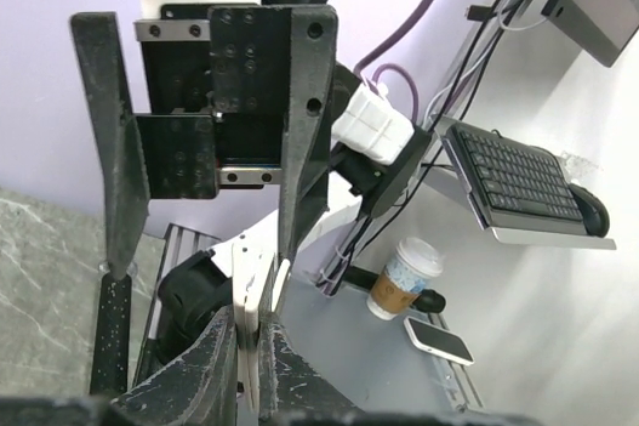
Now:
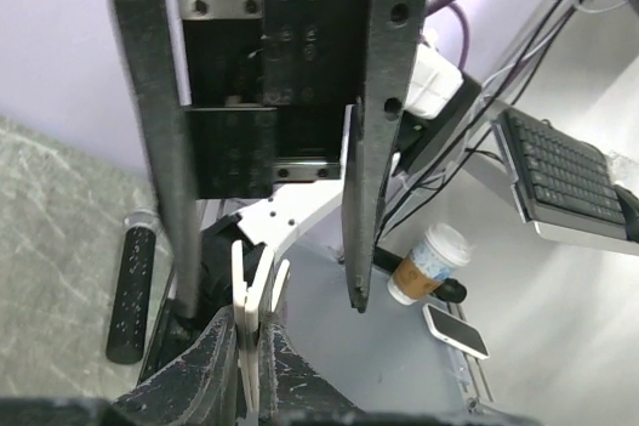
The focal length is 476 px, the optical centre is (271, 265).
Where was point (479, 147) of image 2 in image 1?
[436, 161]
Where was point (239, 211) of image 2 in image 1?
[212, 247]
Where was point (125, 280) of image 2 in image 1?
[104, 325]
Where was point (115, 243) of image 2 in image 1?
[92, 290]
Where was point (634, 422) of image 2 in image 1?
[628, 412]
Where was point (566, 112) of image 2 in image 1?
[514, 119]
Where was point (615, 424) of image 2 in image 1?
[606, 416]
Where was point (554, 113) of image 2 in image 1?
[502, 123]
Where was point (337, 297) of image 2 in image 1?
[319, 319]
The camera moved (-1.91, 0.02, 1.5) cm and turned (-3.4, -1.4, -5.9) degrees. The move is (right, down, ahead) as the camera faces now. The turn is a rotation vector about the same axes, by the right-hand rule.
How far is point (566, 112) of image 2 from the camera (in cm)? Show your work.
Same point in image 1: (514, 119)
Lens distortion: small
With the camera's turn undone = (514, 119) rotated by (3.4, 1.4, 5.9) degrees = (549, 113)
Disparity in x = 549 - 566 = -17 px
Pixels from centre = 549 - 271 = 278 px
Depth = (focal length · move right - pixels from centre · move ahead) / disparity = (476 · (-1.91) - 278 · 1.5) / (-17) = (-909.16 - 417) / (-17) = -1326.16 / (-17) = 78.0 cm
